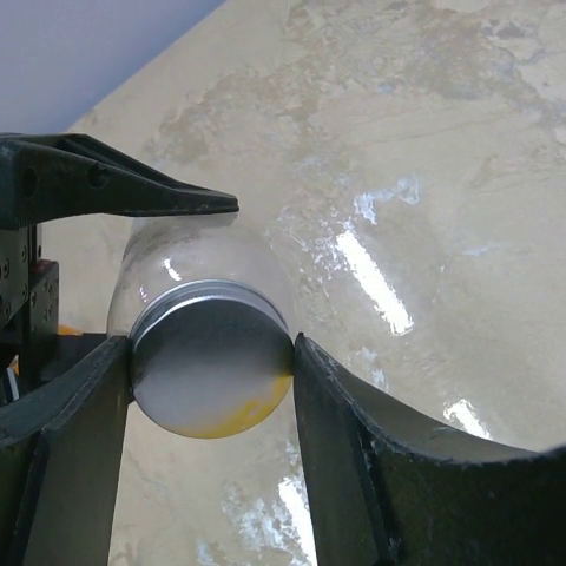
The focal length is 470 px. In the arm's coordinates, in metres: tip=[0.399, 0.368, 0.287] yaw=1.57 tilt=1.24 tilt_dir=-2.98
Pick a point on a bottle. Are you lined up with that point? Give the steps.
Bottle: pixel (203, 303)
Spot straight below the gripper: (212, 345)
Offset right in the picture ≈ 0.005 m
Offset up in the picture ≈ 0.009 m
Picture right, in the arm's axes = (cos(yaw), sin(yaw)) = (cos(1.57), sin(1.57)) = (0.001, 1.000)
Picture up, in the arm's axes = (-sin(yaw), cos(yaw)) = (-1.000, 0.001)
Move = offset right · picture right + offset up · picture up = 0.005 · (0.001, 1.000) + 0.009 · (-1.000, 0.001) = (-0.009, 0.005) m
Target = tip + move = (0.399, 0.368) + (-0.009, 0.005) = (0.390, 0.373) m
Length of the move = √((-0.009)² + 0.005²) = 0.010 m
Lined up (within 0.02 m)? 0.010 < 0.02, so yes
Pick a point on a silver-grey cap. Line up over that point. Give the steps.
Silver-grey cap: pixel (214, 350)
Spot straight below the gripper: (212, 345)
Offset right in the picture ≈ 0.003 m
Offset up in the picture ≈ -0.003 m
Picture right, in the arm's axes = (cos(yaw), sin(yaw)) = (cos(1.57), sin(1.57)) = (0.001, 1.000)
Picture up, in the arm's axes = (-sin(yaw), cos(yaw)) = (-1.000, 0.001)
Move = offset right · picture right + offset up · picture up = 0.003 · (0.001, 1.000) + (-0.003) · (-1.000, 0.001) = (0.003, 0.003) m
Target = tip + move = (0.399, 0.368) + (0.003, 0.003) = (0.402, 0.371) m
Length of the move = √(0.003² + 0.003²) = 0.004 m
Lined up already (within 0.02 m)? 0.004 < 0.02, so yes
